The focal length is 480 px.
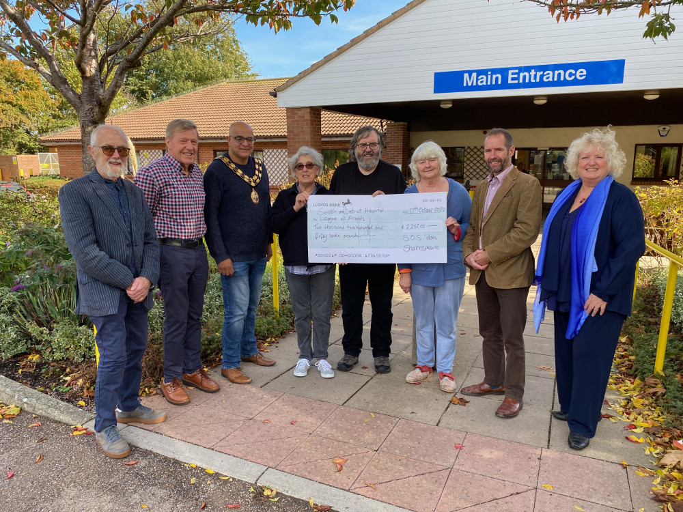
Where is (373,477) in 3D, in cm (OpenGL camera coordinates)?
(20, -134, -287)

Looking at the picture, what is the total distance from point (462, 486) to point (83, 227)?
2.76 meters

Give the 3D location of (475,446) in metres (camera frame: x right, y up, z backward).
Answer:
(0.89, -1.27, -3.18)

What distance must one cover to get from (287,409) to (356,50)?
399 inches

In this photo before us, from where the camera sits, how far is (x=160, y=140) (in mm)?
22703

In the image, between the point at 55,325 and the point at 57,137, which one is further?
the point at 57,137

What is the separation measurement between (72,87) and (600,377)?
587cm

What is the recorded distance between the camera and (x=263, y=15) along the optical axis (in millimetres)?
5562

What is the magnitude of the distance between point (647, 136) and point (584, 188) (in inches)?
611

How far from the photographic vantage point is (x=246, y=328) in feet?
14.6

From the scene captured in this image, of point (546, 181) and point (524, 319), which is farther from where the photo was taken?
point (546, 181)

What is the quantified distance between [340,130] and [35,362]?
1632 cm

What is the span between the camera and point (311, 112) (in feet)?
41.8

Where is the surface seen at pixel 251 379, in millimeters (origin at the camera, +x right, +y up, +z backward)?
(-797, -1094, -4223)

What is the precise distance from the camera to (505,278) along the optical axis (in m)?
3.43

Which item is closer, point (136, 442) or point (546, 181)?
point (136, 442)

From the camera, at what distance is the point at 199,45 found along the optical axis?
7297 millimetres

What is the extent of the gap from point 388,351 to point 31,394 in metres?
3.04

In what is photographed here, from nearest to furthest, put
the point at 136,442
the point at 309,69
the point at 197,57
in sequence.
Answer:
the point at 136,442 < the point at 309,69 < the point at 197,57

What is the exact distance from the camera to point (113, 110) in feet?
129

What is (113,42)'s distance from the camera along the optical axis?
252 inches

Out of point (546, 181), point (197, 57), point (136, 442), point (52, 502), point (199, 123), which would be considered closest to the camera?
point (52, 502)

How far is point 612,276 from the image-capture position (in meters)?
2.87
